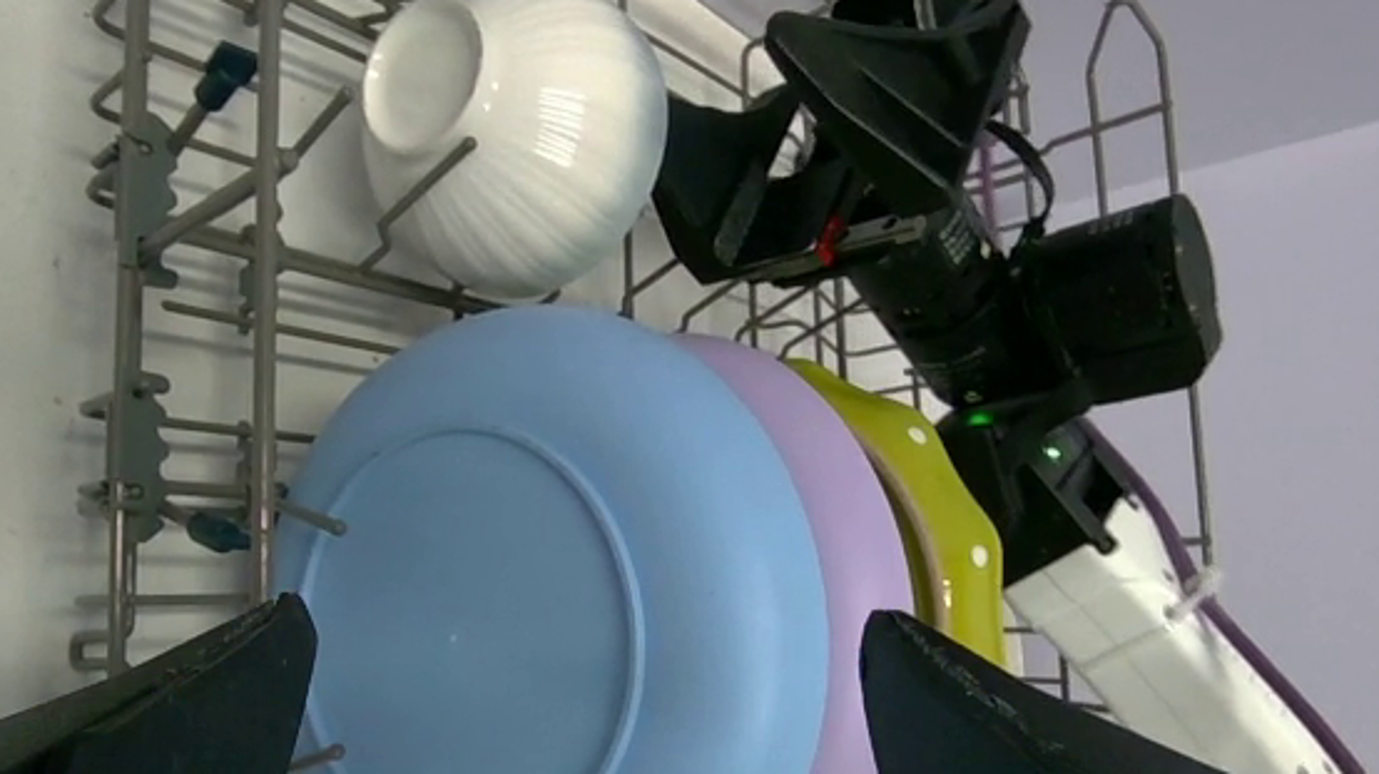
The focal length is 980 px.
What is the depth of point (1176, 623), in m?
0.400
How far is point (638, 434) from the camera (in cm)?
23.2
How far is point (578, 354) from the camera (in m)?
0.246
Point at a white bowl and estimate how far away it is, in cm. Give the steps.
Location: (521, 63)
Edge pixels: (374, 188), (661, 75)
Size in the image = √((661 − 374)² + (188 − 75)²) = 308 px
Actual size ≈ 11.1 cm
Distance from the camera = focal length × actual size ÷ size in the image = 980 × 11.1 ÷ 308 = 35.3 cm
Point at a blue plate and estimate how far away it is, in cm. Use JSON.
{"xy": [566, 603], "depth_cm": 23.2}
